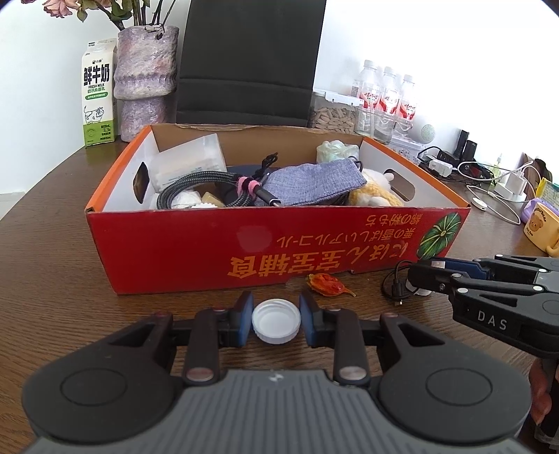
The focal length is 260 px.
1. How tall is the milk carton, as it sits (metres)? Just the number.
0.220
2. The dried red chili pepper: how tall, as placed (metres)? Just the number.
0.015
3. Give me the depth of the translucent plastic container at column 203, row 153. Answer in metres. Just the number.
0.270
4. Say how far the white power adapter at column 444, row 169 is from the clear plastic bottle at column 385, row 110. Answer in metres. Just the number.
0.210
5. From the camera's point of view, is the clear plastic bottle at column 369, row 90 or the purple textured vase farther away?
clear plastic bottle
